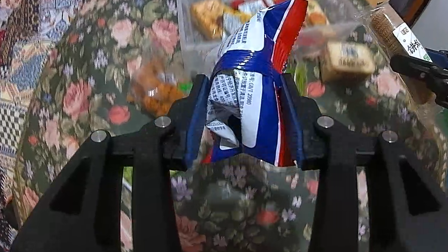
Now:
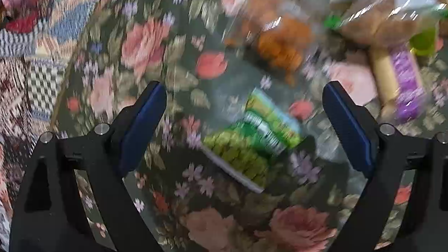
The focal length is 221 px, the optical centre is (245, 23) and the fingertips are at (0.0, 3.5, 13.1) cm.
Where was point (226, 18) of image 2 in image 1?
[129, 82]
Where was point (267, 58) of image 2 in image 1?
[151, 111]
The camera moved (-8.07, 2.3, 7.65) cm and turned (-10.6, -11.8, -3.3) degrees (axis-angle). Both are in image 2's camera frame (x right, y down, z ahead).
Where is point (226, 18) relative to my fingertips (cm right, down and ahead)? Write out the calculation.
In image 1: (129, 82)
Lens distortion: too large to triangulate
Depth by eye ≈ 21.7 cm
Right of the camera = (x - centre x) * depth / focal length = (226 - 245) * 21.7 / 221 = -1.9 cm
Down from the camera = (y - centre y) * depth / focal length = (18 - 23) * 21.7 / 221 = -0.5 cm
From the fingertips = (right, down, depth) - fingertips = (-1.9, -0.5, 21.7) - (0.0, 3.5, 13.1) = (-1.9, -4.0, 8.6) cm
Would the fingertips close on that exact spot? no
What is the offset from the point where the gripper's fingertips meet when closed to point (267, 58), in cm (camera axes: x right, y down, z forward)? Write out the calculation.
In image 1: (151, 111)
Lens distortion: too large to triangulate
Depth by eye ≈ 17.7 cm
Right of the camera = (x - centre x) * depth / focal length = (267 - 245) * 17.7 / 221 = 1.8 cm
Down from the camera = (y - centre y) * depth / focal length = (58 - 23) * 17.7 / 221 = 2.8 cm
From the fingertips = (right, down, depth) - fingertips = (1.8, 2.8, 17.7) - (0.0, 3.5, 13.1) = (1.8, -0.7, 4.6) cm
Would the fingertips close on that exact spot? no
